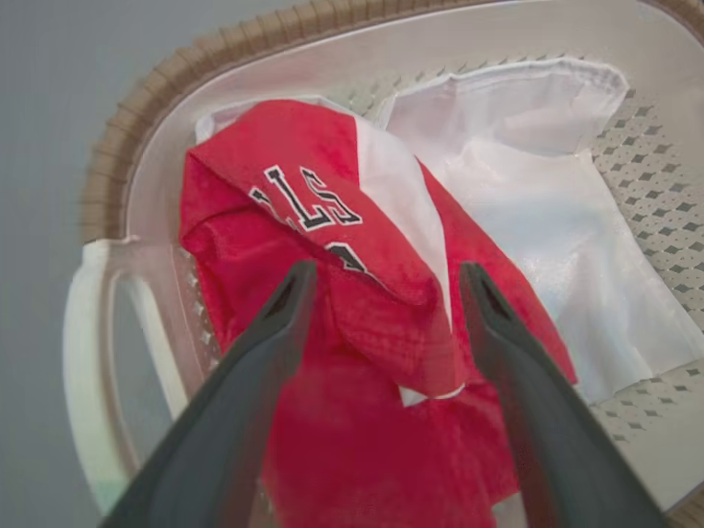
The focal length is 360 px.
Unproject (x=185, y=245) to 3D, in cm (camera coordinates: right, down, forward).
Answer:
(-7.0, -0.8, 15.7)

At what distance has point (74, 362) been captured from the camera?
0.321 ft

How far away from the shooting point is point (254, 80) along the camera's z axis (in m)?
0.161

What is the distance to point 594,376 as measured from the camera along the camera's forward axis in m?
0.214

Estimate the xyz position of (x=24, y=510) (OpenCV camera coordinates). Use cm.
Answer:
(-19.8, 14.8, 20.6)

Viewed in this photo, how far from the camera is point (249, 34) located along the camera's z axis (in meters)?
0.147

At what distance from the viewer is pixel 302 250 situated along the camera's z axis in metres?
0.147

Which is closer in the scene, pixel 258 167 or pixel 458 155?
pixel 258 167

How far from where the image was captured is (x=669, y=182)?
20.2 centimetres

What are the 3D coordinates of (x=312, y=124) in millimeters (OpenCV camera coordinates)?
(-17, -60, 156)

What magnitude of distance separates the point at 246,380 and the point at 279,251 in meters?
0.080

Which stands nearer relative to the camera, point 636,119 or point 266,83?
point 266,83

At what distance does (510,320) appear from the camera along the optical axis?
0.287ft

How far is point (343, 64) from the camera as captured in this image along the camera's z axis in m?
0.179

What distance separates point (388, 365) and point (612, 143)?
223mm

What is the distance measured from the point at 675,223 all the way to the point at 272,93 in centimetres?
24.8

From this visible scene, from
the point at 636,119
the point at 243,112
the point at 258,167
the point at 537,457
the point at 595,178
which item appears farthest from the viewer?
the point at 595,178

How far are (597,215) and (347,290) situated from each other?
0.218 metres

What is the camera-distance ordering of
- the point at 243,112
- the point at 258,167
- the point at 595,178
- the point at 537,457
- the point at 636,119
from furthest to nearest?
the point at 595,178 → the point at 636,119 → the point at 243,112 → the point at 258,167 → the point at 537,457

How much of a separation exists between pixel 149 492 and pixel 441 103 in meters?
0.244

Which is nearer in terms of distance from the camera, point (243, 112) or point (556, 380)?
point (556, 380)

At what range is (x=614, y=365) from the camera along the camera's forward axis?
21.2 centimetres

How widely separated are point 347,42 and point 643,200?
0.697ft
